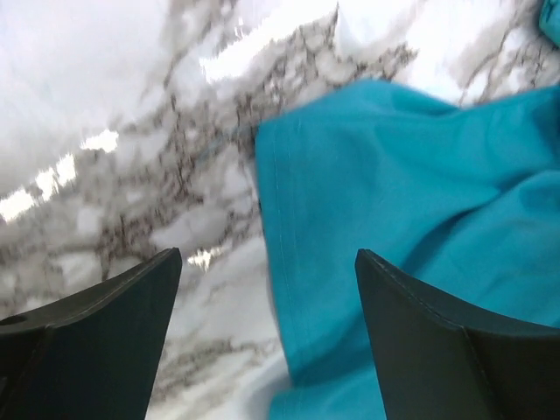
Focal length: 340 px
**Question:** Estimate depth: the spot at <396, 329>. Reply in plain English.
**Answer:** Depth: 0.100m.

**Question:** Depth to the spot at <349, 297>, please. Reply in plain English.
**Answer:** 0.216m from the camera.

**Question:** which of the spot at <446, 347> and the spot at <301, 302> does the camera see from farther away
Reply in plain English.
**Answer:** It would be the spot at <301, 302>.

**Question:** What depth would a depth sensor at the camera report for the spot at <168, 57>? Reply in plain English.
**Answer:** I'd say 0.157m.

